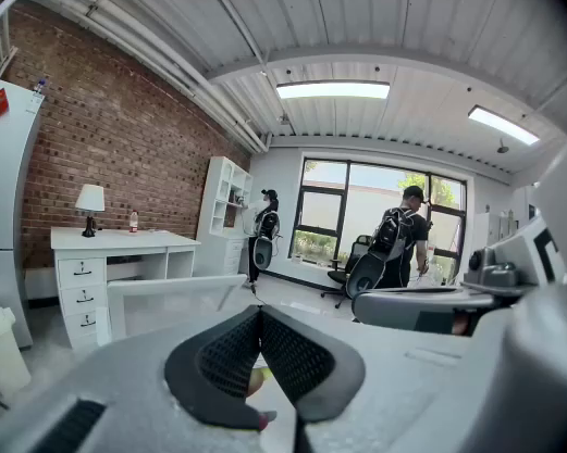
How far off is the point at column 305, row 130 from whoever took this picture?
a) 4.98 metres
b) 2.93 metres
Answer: b
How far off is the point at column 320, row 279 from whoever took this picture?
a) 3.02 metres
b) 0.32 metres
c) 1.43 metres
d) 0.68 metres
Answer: a
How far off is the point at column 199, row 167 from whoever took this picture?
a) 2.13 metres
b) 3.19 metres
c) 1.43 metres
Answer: a
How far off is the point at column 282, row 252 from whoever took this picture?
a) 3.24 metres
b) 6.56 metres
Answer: a
